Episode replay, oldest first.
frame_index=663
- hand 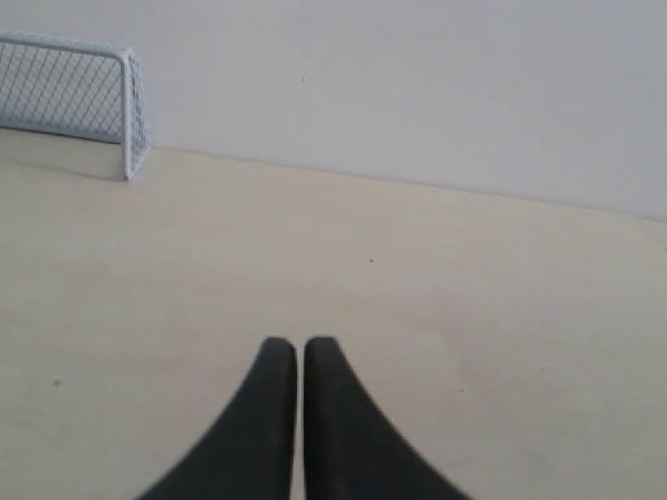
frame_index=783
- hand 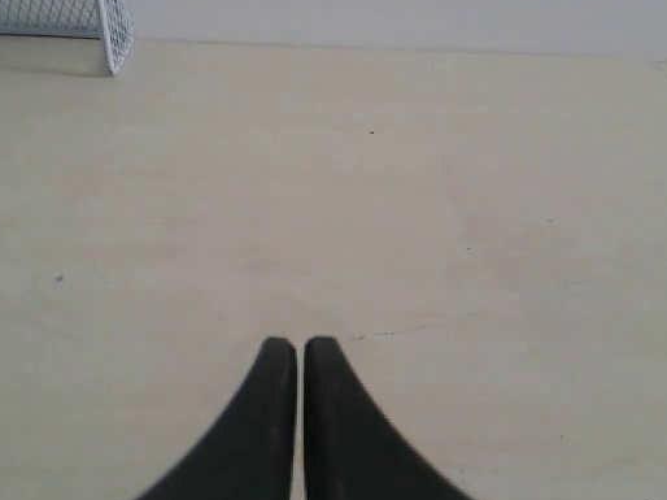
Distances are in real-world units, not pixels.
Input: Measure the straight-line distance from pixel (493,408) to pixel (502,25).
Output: 17.4 inches
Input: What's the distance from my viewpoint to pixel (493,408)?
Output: 12.8 inches
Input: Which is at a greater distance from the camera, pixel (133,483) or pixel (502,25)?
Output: pixel (502,25)
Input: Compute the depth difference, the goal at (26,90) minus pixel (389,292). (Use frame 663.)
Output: 4.8 inches
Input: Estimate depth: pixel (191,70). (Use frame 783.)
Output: 23.3 inches
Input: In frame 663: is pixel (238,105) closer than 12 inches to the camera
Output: no
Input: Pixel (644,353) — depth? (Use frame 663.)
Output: 19.7 inches
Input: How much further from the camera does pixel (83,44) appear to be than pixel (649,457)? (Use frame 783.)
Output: 12.3 inches
